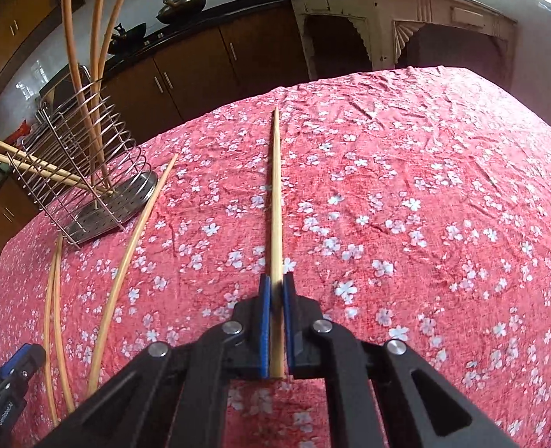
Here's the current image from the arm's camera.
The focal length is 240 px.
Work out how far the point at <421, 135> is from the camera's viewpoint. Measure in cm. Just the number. 18.6
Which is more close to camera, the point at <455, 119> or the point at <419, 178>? point at <419, 178>
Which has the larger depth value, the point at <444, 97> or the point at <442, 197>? point at <444, 97>
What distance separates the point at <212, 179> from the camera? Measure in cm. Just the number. 20.6
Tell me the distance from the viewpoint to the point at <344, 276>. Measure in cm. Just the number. 12.5
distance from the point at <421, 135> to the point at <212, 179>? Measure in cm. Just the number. 20.1
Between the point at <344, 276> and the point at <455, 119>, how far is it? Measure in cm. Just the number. 23.2
